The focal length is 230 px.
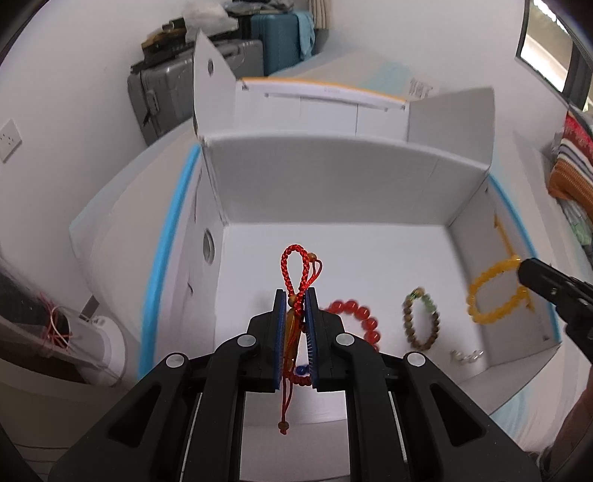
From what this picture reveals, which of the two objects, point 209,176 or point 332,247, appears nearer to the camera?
point 209,176

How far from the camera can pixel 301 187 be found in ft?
0.76

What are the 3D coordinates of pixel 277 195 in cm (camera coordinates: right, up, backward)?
(-2.0, 4.8, -23.7)

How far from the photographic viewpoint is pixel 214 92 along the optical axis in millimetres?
204

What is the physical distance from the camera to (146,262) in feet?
0.80

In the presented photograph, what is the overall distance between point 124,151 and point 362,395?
0.91 metres

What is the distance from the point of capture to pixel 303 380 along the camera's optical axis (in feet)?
0.34

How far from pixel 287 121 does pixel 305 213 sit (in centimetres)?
21.4

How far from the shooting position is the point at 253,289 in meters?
0.23

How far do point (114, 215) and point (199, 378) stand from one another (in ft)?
1.13

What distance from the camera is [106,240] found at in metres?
0.26

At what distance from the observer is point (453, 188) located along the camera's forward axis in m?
0.23

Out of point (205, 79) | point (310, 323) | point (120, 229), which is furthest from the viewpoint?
point (120, 229)

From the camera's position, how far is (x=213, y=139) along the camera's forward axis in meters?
0.17

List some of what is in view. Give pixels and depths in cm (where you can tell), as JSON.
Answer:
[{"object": "red braided cord bracelet", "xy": [296, 270]}, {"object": "open white cardboard box", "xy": [333, 177], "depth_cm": 22.2}, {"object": "red bead bracelet", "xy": [356, 315]}]

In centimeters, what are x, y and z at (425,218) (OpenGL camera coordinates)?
(17.9, 3.2, -28.1)

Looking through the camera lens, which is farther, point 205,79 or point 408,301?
point 408,301

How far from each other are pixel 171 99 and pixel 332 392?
690 mm
